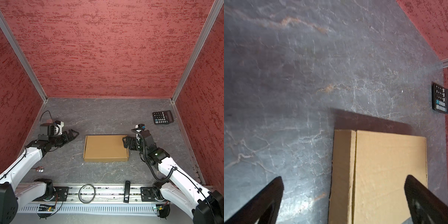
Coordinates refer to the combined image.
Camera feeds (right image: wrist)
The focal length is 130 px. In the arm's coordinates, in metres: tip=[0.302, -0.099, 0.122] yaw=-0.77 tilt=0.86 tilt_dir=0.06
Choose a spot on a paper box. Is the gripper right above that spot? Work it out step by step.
Paper box: at (379, 165)
Where the gripper would land: (293, 157)
Error right in the image ≈ 0.129 m
Error up in the image ≈ -0.021 m
Image right, in the arm's axes = (cos(yaw), sin(yaw)) = (cos(-0.77), sin(-0.77)) = (0.718, -0.696)
Image up, in the arm's axes = (-sin(yaw), cos(yaw)) = (0.696, 0.718)
Move = error right × image right + error up × image up = 0.129 × (0.718, -0.696) + (-0.021) × (0.696, 0.718) = (0.078, -0.105) m
Target = tip + move = (0.302, -0.099) + (0.078, -0.105) = (0.380, -0.204) m
Distance to move = √(0.078² + (-0.105)²) = 0.131 m
Lined up (within 0.02 m)? 0.131 ≥ 0.02, so no
